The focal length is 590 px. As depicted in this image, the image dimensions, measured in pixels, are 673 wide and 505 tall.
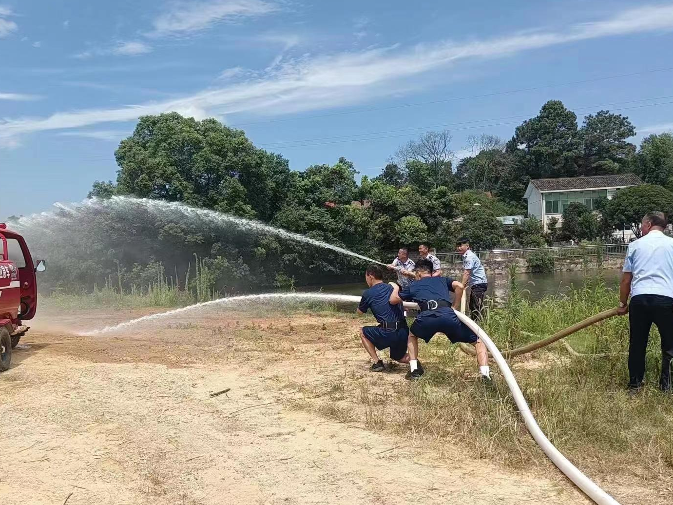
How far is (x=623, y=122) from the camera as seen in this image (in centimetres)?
7521

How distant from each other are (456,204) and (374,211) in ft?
20.9

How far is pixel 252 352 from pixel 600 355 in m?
5.20

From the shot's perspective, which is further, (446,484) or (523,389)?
(523,389)

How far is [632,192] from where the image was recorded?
42655mm

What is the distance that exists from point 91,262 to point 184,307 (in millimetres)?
7394

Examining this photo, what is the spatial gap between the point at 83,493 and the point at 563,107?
79382 mm

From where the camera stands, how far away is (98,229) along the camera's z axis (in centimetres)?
2314

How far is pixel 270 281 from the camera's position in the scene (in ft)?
91.9

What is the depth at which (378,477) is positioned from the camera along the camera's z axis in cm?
429

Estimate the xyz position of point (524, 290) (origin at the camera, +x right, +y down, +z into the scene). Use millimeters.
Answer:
(3659, 736, 11489)

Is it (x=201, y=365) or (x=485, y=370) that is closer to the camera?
(x=485, y=370)

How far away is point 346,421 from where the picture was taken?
5.56 metres

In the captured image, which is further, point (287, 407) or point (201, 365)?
point (201, 365)

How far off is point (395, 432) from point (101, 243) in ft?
67.7

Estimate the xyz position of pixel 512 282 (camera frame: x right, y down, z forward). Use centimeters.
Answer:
(291, 50, 975)

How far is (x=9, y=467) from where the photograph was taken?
4802 millimetres

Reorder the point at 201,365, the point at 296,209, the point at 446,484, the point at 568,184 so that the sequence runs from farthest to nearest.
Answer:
the point at 568,184
the point at 296,209
the point at 201,365
the point at 446,484

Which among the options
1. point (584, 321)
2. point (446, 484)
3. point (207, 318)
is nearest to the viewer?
point (446, 484)

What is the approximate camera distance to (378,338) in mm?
7330

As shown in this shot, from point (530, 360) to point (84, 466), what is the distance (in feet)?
18.2

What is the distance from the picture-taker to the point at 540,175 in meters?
71.3

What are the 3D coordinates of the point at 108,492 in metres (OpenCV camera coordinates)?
(-1.61, 1.70, 4.26)
